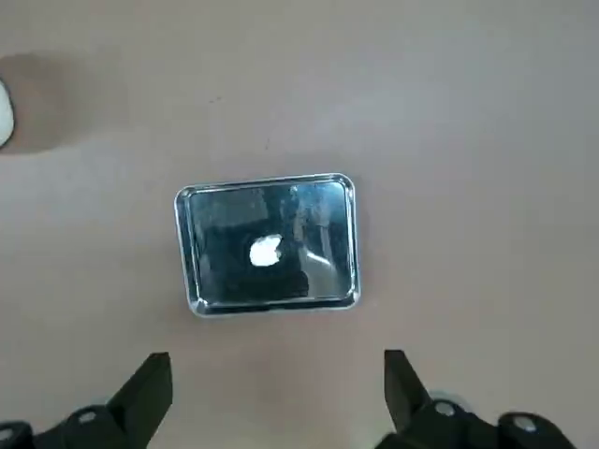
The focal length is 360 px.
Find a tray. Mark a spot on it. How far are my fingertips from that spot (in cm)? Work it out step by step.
Where the fingertips would meet: at (280, 353), depth ≈ 15.6 cm
Tray: at (268, 243), depth ≈ 55.2 cm
Ahead = object depth - fingertip depth = 55.2 - 15.6 = 39.6 cm
Right of the fingertips ≈ -4.1 cm
Down from the fingertips ≈ -2.8 cm
Straight-line distance = √(ahead² + right² + down²) = √(39.6² + (-4.1)² + (-2.8)²) = 39.9 cm
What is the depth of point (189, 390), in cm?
60.4
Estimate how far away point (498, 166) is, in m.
0.518
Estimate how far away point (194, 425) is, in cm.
61.4
